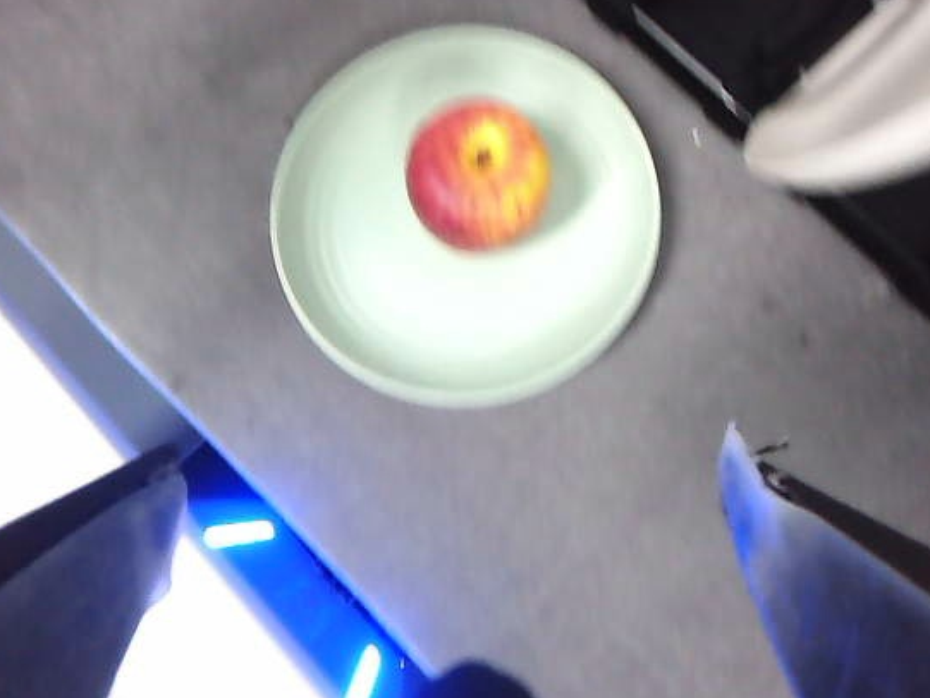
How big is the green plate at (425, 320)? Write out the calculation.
True size ≈ 19.9 cm
Opposite edges: (270, 215), (659, 215)
Size in the image = 659 - 270 = 389 px
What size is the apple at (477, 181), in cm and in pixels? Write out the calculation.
True size ≈ 6.8 cm
Opposite edges: (477, 100), (477, 248)
Size in the image = 248 - 100 = 148 px
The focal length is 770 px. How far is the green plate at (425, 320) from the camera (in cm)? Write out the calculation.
Depth = focal length * true size / size in the image = 770 * 19.9 / 389 = 39.4 cm
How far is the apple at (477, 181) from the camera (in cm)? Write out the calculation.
Depth = focal length * true size / size in the image = 770 * 6.8 / 148 = 35.4 cm
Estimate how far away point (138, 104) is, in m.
0.44
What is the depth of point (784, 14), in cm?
41.5
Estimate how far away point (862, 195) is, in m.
0.40
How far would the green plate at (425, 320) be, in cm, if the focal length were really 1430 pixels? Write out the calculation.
Depth = focal length * true size / size in the image = 1430 * 19.9 / 389 = 73.2 cm
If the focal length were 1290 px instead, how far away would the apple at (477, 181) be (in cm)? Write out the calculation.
Depth = focal length * true size / size in the image = 1290 * 6.8 / 148 = 59.3 cm
